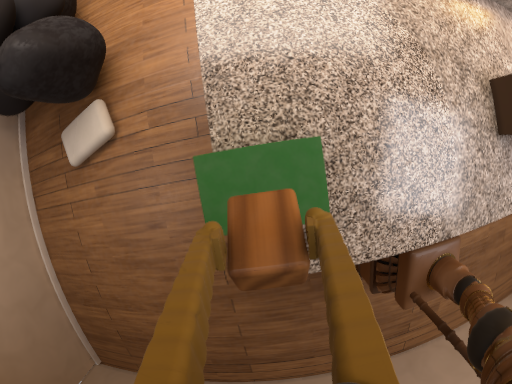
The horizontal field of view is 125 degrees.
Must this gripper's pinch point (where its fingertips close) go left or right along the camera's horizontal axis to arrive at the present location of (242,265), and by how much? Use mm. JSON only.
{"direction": "left", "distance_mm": 22}

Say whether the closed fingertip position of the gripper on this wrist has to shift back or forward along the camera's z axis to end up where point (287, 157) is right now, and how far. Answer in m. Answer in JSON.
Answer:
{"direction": "forward", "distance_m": 0.290}

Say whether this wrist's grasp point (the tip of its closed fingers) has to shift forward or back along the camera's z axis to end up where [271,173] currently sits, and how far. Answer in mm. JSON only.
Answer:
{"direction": "forward", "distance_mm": 298}

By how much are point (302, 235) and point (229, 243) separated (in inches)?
2.88

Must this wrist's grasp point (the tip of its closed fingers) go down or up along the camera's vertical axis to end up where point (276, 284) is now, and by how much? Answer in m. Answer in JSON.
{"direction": "down", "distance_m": 0.054}

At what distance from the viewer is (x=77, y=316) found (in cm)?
190.8

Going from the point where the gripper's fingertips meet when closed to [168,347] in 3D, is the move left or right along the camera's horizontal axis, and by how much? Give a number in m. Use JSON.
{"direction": "left", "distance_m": 0.042}

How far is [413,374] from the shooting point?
4.694 feet

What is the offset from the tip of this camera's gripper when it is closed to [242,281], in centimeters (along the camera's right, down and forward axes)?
(-2.2, 4.5, -1.1)

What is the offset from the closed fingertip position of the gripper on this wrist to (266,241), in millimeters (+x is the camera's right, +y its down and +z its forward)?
(1, 5, -5)

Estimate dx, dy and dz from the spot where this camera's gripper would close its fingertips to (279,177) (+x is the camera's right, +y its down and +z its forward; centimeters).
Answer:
(4.4, -7.6, 29.8)

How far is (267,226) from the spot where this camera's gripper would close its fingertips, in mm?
11

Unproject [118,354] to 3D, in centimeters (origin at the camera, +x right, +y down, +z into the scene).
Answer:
(-162.3, 191.8, 195.7)

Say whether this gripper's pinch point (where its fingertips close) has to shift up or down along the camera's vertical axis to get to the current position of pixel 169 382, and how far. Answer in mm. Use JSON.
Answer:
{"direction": "down", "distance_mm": 18}

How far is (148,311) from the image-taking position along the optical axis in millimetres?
1798

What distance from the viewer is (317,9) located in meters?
0.567

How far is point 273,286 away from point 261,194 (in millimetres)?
103

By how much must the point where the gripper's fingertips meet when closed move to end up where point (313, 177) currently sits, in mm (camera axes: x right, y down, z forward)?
(123, -77, 295)

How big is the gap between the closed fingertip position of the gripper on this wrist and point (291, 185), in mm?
314

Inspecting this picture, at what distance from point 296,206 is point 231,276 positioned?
10.0 cm
